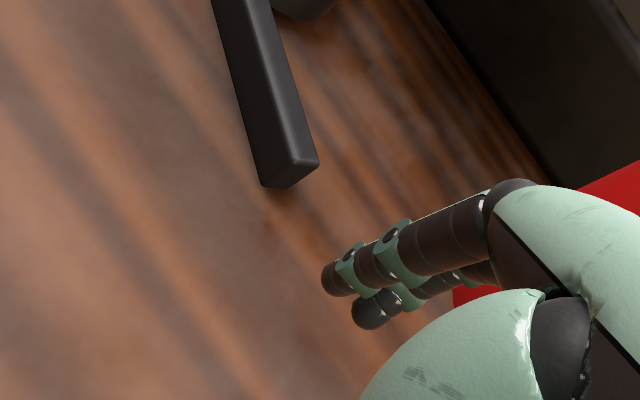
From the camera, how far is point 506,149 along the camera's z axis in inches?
19.19

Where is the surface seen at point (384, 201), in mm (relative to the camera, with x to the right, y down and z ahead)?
(36, 1, 330)

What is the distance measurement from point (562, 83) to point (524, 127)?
0.05 metres

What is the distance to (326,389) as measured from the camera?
0.24 metres

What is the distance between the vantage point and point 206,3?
0.30 m

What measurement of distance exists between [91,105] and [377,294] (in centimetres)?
13.2

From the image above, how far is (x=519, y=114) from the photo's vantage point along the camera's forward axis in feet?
1.64

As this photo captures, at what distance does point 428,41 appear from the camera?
478 mm

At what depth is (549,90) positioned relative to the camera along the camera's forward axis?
48.0cm

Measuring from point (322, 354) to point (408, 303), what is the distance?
0.08 metres

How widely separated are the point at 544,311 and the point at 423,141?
32.4cm

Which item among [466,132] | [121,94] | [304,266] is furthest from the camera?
[466,132]

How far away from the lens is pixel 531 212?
98 millimetres

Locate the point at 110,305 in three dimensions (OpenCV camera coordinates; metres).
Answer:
(-0.069, 0.035, 0.193)

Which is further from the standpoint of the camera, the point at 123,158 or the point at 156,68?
the point at 156,68

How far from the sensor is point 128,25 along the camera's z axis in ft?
0.84

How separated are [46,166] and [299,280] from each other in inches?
4.43

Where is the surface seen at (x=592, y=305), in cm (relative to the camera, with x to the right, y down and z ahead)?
(3.4, 1.3, 7.2)

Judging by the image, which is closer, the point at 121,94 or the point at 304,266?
the point at 121,94

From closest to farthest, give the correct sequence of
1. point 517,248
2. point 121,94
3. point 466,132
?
1. point 517,248
2. point 121,94
3. point 466,132

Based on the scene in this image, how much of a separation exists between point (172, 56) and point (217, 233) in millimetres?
88

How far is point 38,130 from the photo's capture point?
20.4 centimetres

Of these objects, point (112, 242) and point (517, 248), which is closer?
point (517, 248)
